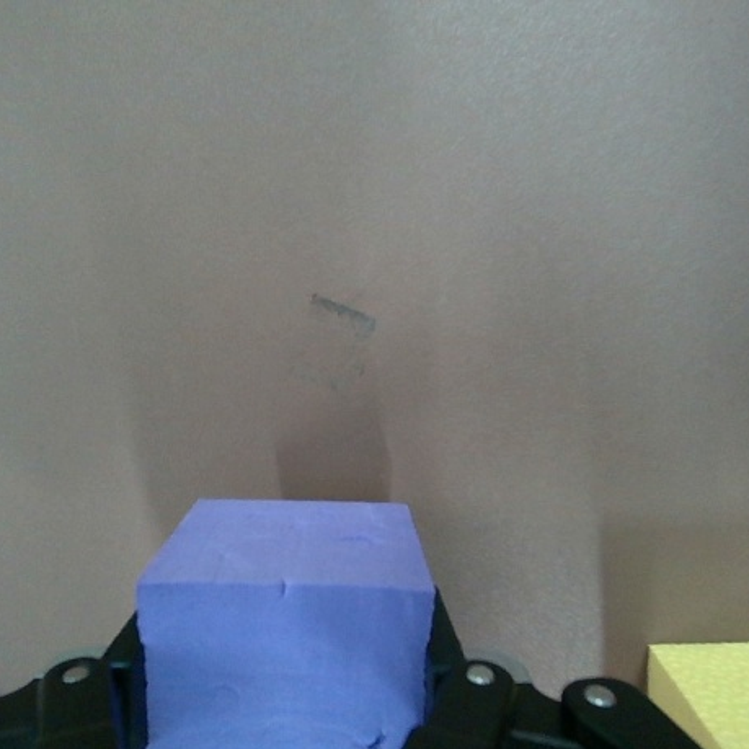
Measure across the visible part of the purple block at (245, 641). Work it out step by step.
True size ≈ 5.6 cm
Edges: (142, 641), (426, 641)
Size in the image = 426 − 142 = 284 px
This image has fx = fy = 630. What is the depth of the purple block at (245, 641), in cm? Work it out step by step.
Depth = focal length × true size ÷ size in the image = 630 × 5.6 ÷ 284 = 12.4 cm
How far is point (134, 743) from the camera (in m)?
0.122
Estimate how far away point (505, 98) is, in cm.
16.9
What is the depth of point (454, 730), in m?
0.093
